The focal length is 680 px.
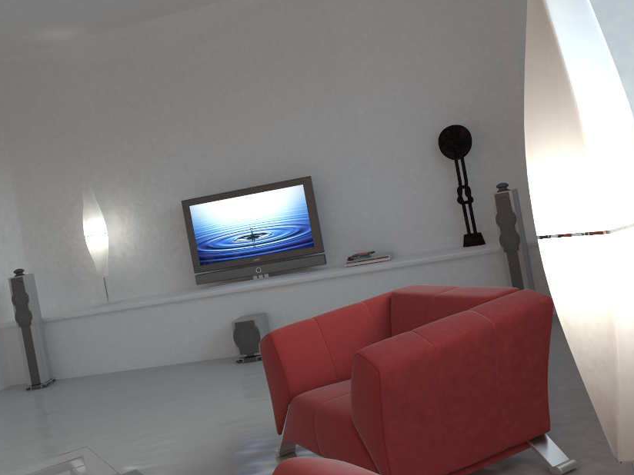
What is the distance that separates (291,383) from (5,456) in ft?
7.83

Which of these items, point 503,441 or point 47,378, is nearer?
point 503,441

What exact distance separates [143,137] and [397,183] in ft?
8.95

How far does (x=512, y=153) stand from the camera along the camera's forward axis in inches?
252

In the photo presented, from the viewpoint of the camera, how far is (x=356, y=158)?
672 centimetres

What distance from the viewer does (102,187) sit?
7313mm

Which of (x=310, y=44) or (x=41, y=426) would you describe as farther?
(x=310, y=44)

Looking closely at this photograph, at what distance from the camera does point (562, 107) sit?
1822 mm

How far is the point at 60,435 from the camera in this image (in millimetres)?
4773

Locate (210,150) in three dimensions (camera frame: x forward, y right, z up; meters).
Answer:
(7.03, -1.11, 0.91)

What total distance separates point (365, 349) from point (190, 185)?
15.8ft

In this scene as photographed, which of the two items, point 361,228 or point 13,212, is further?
point 13,212

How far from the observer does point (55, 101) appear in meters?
7.35

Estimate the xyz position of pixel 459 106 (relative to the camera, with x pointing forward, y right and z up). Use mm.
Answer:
(6478, 1353, 1246)

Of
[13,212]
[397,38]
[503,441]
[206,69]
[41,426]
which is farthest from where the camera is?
[13,212]

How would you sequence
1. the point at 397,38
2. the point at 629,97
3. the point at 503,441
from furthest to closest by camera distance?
the point at 397,38, the point at 503,441, the point at 629,97

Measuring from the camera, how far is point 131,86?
7153 mm

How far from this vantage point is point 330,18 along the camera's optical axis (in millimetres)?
6661

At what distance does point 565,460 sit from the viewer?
2.88m

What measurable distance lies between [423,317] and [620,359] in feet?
5.09

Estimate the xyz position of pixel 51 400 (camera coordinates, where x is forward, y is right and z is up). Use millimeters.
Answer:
(5957, -2321, -1430)

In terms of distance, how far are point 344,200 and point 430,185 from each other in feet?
2.80

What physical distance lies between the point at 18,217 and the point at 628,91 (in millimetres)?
6897
